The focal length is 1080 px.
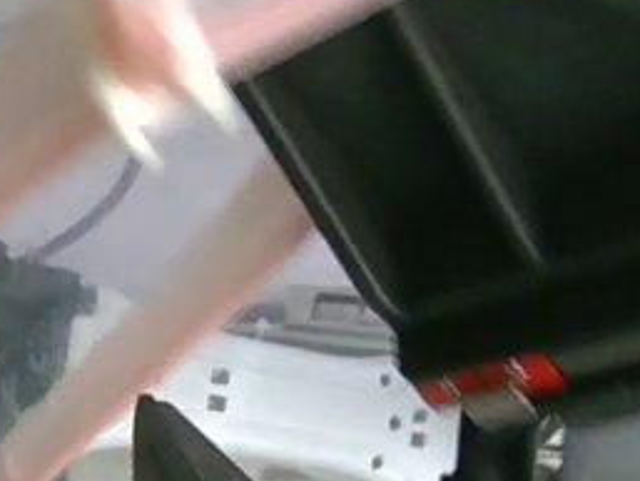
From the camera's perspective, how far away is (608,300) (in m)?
0.163

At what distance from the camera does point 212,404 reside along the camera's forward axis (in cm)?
41.6

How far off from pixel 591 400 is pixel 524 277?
0.067 ft

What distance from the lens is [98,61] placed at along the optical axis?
9.1cm

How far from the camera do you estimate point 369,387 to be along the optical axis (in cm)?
45.7

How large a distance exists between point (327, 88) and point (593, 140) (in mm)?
37

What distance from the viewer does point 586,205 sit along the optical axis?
0.541 feet

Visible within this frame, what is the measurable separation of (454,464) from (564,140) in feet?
1.112

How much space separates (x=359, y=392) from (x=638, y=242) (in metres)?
0.299

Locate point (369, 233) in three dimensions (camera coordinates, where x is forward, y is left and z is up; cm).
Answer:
(16.9, -0.7, 0.1)

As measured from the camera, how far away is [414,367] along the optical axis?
0.563 feet

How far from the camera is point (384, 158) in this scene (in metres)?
0.165

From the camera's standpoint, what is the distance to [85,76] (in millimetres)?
93

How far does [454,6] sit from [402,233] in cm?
3.8

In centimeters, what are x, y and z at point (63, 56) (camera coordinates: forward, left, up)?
(9.5, 2.3, 1.7)

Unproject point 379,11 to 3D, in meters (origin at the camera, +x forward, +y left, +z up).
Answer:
(0.145, -0.007, 0.029)

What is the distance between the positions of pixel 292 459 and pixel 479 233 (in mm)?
278

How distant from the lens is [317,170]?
160 millimetres
